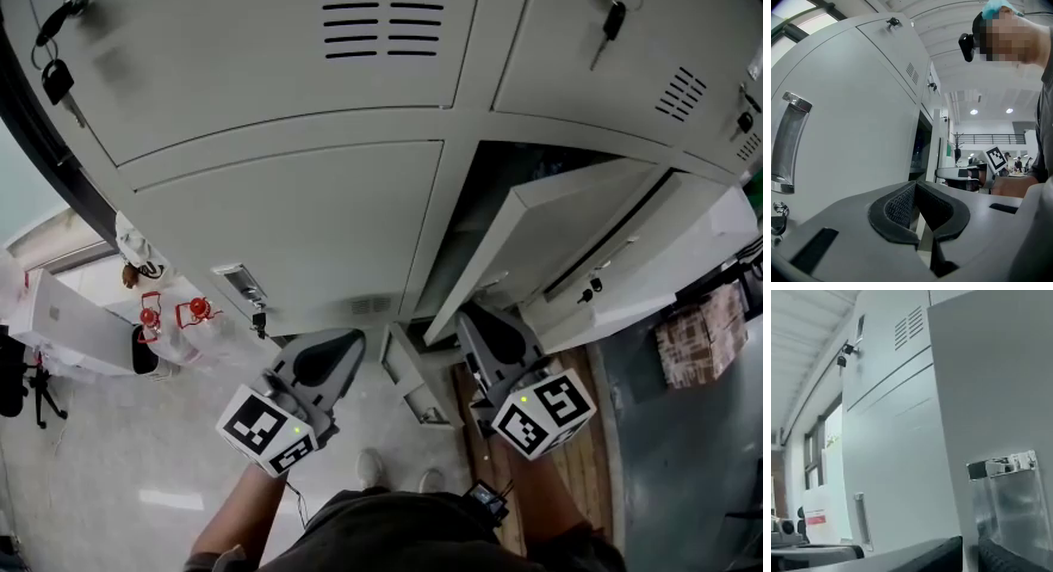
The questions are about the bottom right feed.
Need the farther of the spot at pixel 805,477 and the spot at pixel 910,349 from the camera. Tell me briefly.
I'd go with the spot at pixel 805,477.
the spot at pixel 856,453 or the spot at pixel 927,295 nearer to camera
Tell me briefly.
The closer one is the spot at pixel 927,295.
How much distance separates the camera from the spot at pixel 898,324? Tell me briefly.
Roughly 33.1cm from the viewpoint.
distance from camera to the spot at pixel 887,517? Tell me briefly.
It's roughly 27.2cm from the lens.
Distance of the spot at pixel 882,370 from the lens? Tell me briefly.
Close to 33.7cm.
